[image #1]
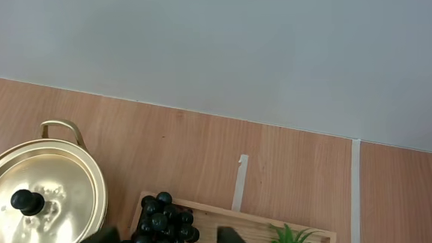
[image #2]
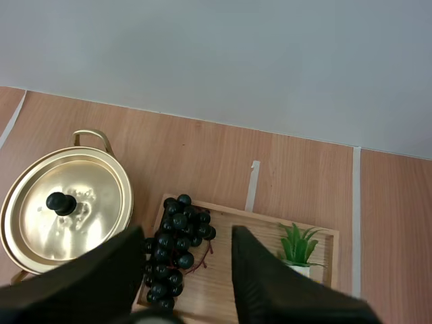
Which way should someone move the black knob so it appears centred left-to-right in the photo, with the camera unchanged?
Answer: right
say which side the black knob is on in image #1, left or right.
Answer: left
